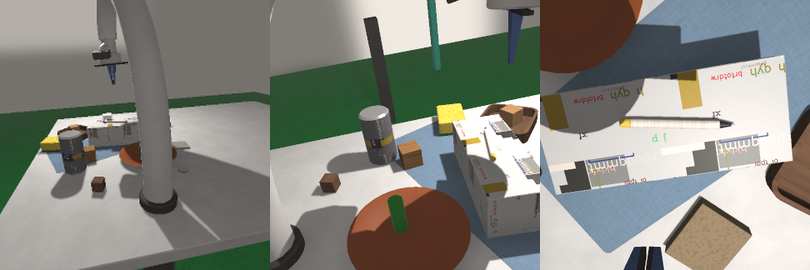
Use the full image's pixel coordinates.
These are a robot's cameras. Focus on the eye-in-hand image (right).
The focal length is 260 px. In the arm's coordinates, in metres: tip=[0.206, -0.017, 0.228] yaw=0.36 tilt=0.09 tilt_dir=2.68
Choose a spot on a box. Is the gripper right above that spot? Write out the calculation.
Box: at (659, 153)
Going straight down, the gripper lands at: (672, 153)
Error right in the picture: about -0.012 m
Error up in the picture: about -0.002 m
Picture right, in the arm's axes = (cos(yaw), sin(yaw)) = (cos(0.36), sin(0.36)) = (0.936, 0.352)
Picture up, in the arm's axes = (-sin(yaw), cos(yaw)) = (-0.352, 0.936)
Move = error right * picture right + error up * picture up = -0.012 * (0.936, 0.352) + (-0.002) * (-0.352, 0.936) = (-0.011, -0.006) m
Target = tip + move = (0.206, -0.017) + (-0.011, -0.006) = (0.195, -0.023) m
Distance to move = sqrt((-0.011)^2 + (-0.006)^2) = 0.013 m
Lined up (within 0.02 m)? 0.013 < 0.02, so yes
